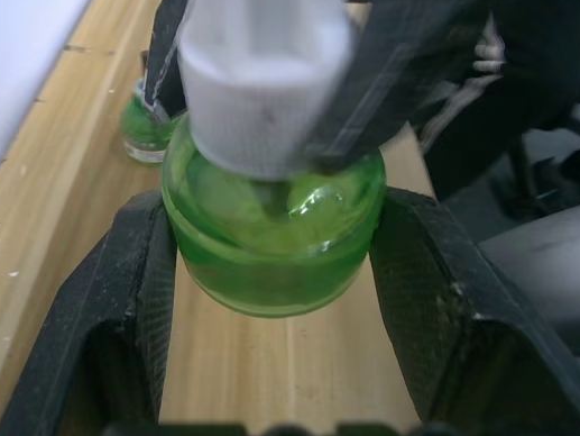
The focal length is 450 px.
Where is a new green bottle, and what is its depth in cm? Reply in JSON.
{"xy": [270, 225], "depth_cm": 7.3}
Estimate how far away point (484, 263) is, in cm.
6.4
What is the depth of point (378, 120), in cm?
6.3
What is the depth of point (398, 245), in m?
0.08
